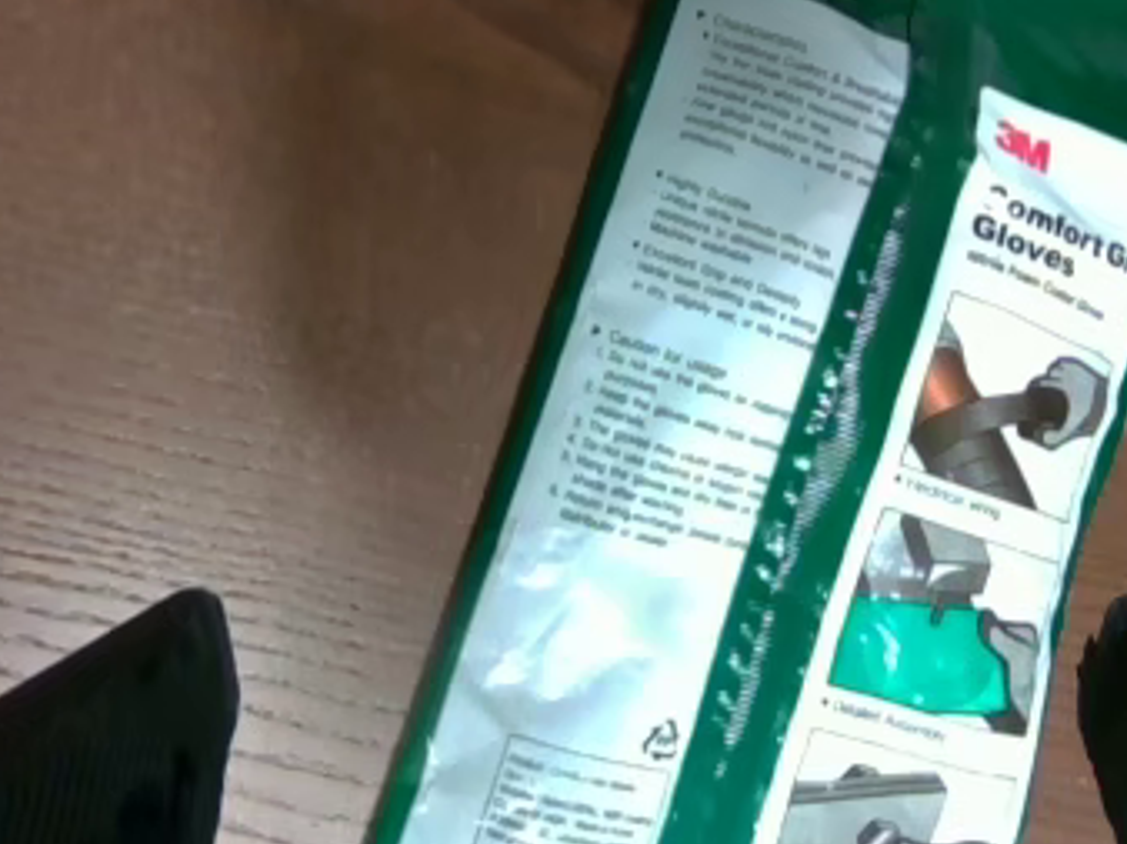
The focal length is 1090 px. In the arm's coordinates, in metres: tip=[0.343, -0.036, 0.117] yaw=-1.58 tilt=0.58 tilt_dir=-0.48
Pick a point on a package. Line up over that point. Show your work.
Package: pixel (735, 688)
Where the gripper would land: (466, 473)
Error right in the image ~ 0.052 m
Error up in the image ~ -0.043 m
Image right, in the arm's axes = (cos(yaw), sin(yaw)) = (cos(-1.58), sin(-1.58)) = (-0.009, -1.000)
Image up, in the arm's axes = (-sin(yaw), cos(yaw)) = (1.000, -0.009)
Move = error right * image right + error up * image up = 0.052 * (-0.009, -1.000) + (-0.043) * (1.000, -0.009) = (-0.043, -0.052) m
Goal = tip + move = (0.343, -0.036) + (-0.043, -0.052) = (0.300, -0.088) m
Distance to move = sqrt((-0.043)**2 + (-0.052)**2) = 0.067 m
Lined up before the move (within 0.02 m)? 0.067 >= 0.02, so no
